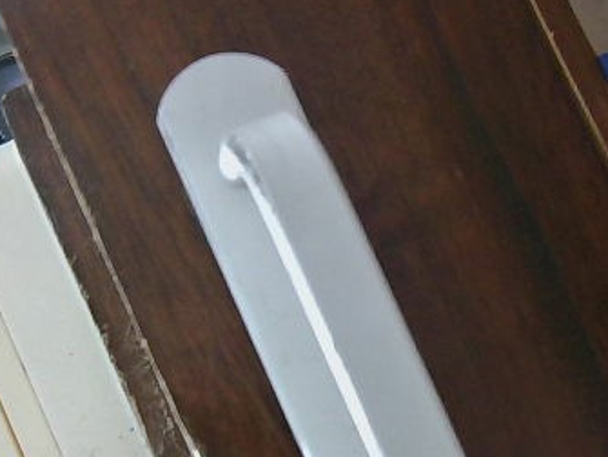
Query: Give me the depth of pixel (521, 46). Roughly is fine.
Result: 32 centimetres
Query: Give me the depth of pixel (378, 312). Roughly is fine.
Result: 15 centimetres
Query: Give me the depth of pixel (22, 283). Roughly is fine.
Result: 29 centimetres
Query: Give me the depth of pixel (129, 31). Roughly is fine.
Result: 19 centimetres
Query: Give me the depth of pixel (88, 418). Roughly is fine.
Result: 29 centimetres
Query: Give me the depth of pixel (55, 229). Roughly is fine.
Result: 30 centimetres
